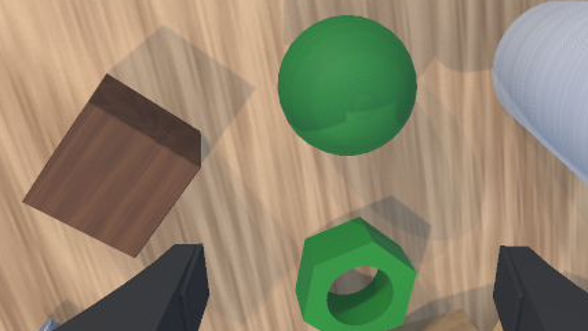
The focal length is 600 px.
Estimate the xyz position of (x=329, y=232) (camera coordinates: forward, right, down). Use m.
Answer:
(0.225, 0.013, 0.025)

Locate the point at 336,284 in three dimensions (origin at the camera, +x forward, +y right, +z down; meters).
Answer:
(0.237, 0.017, 0.047)

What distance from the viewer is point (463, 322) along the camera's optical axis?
0.790 ft

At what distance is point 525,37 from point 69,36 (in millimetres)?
144

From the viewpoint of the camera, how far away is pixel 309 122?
17.3cm

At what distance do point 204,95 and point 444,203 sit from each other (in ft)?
0.327

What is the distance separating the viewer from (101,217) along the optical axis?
176mm

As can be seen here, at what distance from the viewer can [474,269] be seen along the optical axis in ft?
0.801

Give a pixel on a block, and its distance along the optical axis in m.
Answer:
(119,168), 0.172 m

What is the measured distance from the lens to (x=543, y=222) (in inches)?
9.48

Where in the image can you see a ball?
(347, 86)

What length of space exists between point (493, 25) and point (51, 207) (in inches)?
6.05

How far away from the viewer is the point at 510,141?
8.85 inches

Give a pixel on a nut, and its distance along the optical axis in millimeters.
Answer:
(364, 304), 231 millimeters

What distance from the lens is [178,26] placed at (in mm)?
193

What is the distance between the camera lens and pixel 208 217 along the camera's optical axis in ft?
0.717
